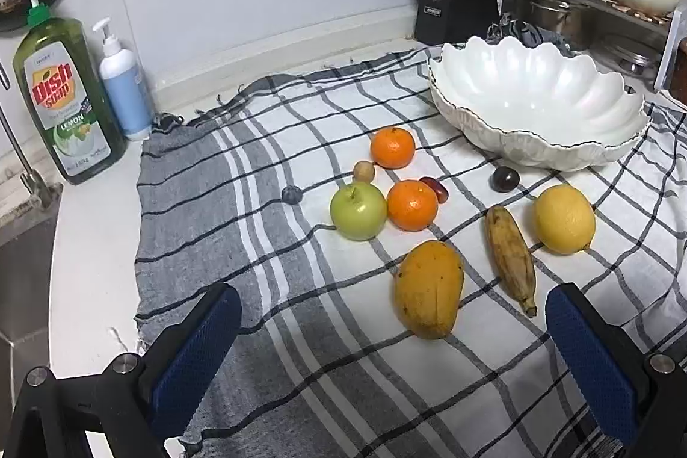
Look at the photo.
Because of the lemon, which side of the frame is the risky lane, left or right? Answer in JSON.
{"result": "right"}
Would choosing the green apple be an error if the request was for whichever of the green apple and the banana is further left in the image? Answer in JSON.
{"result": "no"}
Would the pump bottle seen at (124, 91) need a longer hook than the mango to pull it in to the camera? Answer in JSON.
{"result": "yes"}
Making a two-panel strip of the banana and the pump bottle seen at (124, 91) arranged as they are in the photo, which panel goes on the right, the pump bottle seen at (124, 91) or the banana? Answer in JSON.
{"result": "the banana"}
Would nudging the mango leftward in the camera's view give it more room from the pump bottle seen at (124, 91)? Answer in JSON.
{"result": "no"}
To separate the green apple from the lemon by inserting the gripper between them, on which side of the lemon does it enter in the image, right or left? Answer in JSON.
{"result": "left"}
